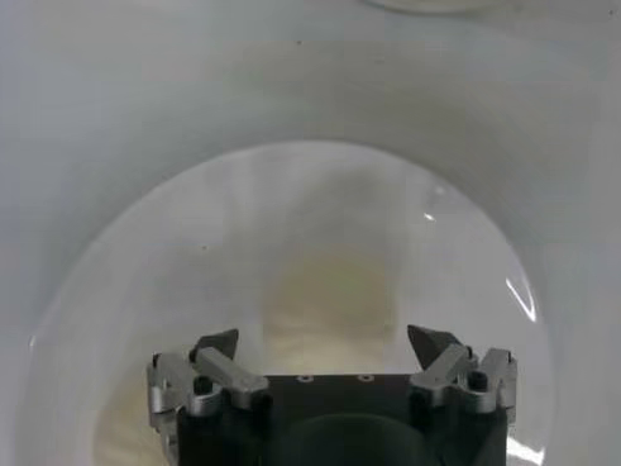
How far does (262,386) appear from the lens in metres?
0.151

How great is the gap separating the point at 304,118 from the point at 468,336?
0.570 ft

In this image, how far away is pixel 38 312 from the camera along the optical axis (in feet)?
0.734

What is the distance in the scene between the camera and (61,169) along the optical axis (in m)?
0.225

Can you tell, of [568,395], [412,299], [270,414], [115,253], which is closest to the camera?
[270,414]

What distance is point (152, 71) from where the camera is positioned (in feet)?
0.766

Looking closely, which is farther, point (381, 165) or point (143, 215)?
point (381, 165)

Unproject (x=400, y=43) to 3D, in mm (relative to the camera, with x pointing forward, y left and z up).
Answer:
(264, -56, 119)

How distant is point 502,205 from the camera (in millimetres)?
283

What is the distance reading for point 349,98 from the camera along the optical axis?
258mm

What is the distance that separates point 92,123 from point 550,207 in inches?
11.70

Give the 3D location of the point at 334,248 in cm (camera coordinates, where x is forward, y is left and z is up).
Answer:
(25.2, -1.4, -1.0)

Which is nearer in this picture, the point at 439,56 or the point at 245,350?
the point at 245,350

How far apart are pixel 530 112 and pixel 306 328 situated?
0.210 m

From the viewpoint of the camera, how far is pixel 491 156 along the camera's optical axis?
280 mm

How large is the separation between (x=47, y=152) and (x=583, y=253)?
35.1cm

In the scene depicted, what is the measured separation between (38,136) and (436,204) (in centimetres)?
22.7

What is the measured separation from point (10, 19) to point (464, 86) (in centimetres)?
26.6

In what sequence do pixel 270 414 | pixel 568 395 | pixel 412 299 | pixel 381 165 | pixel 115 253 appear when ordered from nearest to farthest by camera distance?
pixel 270 414, pixel 115 253, pixel 381 165, pixel 412 299, pixel 568 395

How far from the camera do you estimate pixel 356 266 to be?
256mm

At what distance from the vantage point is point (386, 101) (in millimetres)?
263

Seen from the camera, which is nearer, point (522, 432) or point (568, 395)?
point (522, 432)

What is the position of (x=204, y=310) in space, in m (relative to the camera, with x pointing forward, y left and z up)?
(0.238, 0.061, -0.045)
